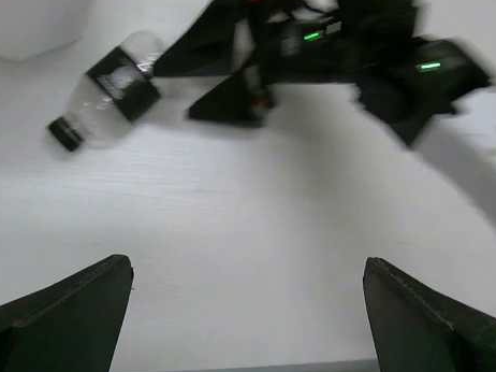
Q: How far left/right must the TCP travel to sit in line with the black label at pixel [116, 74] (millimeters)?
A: left by 135 millimeters
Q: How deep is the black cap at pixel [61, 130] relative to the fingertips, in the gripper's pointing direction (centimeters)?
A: roughly 24.5 centimeters
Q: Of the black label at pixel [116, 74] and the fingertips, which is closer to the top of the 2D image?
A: the black label at pixel [116, 74]
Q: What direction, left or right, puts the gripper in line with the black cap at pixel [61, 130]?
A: left
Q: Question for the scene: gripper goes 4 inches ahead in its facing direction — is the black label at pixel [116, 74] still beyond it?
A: yes
